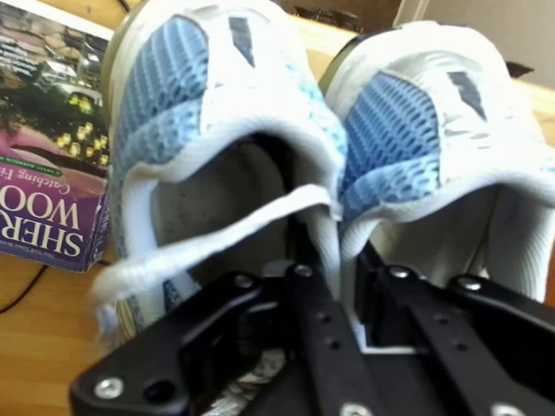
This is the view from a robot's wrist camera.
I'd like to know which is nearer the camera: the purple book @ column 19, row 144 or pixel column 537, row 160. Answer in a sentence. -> From the camera's viewpoint, the closer of the purple book @ column 19, row 144 and pixel column 537, row 160 is pixel column 537, row 160.
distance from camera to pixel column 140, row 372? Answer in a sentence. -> In camera coordinates, pixel column 140, row 372 has a depth of 84 mm.
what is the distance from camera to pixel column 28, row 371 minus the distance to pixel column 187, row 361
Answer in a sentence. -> The difference in camera distance, pixel column 28, row 371 minus pixel column 187, row 361, is 301 mm.
